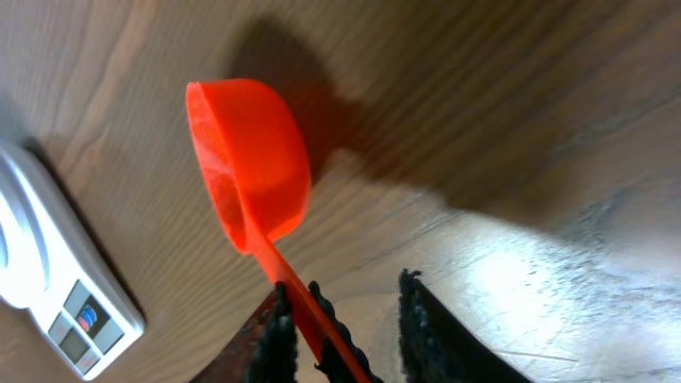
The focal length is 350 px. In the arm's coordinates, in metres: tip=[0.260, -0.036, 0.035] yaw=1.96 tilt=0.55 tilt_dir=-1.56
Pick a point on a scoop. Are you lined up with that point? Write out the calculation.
Scoop: at (249, 147)
Where the gripper would land: (401, 250)
Error right in the picture ≈ -0.043 m
Error up in the picture ≈ 0.043 m
Picture right, in the arm's axes = (cos(yaw), sin(yaw)) = (cos(1.96), sin(1.96)) = (-0.379, 0.925)
Picture up, in the arm's axes = (-sin(yaw), cos(yaw)) = (-0.925, -0.379)
Move = error right × picture right + error up × picture up = -0.043 × (-0.379, 0.925) + 0.043 × (-0.925, -0.379) = (-0.023, -0.056) m
Goal = tip + move = (0.260, -0.036) + (-0.023, -0.056) = (0.237, -0.092) m
Distance to move = √((-0.023)² + (-0.056)²) = 0.061 m
Lined up (within 0.02 m)? 0.061 ≥ 0.02, so no
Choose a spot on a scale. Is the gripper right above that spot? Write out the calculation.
Scale: at (57, 281)
Where the gripper would land: (401, 250)
Error right in the picture ≈ -0.286 m
Error up in the picture ≈ -0.083 m
Picture right, in the arm's axes = (cos(yaw), sin(yaw)) = (cos(1.96), sin(1.96)) = (-0.379, 0.925)
Picture up, in the arm's axes = (-sin(yaw), cos(yaw)) = (-0.925, -0.379)
Move = error right × picture right + error up × picture up = -0.286 × (-0.379, 0.925) + (-0.083) × (-0.925, -0.379) = (0.185, -0.233) m
Goal = tip + move = (0.260, -0.036) + (0.185, -0.233) = (0.445, -0.269) m
Distance to move = √(0.185² + (-0.233)²) = 0.298 m
Lined up (within 0.02 m)? 0.298 ≥ 0.02, so no
